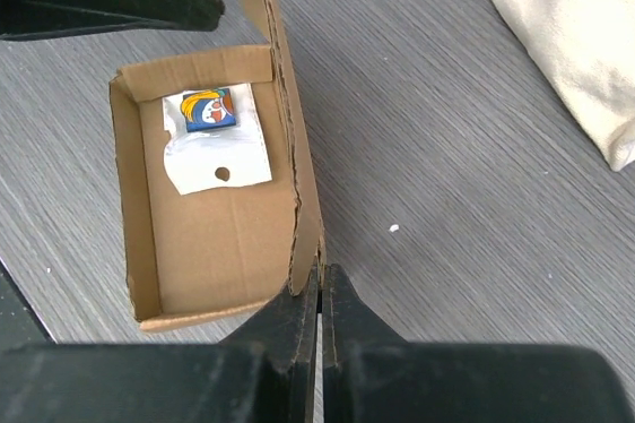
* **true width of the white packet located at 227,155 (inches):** 2
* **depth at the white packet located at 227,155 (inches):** 9
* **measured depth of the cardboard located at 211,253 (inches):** 9
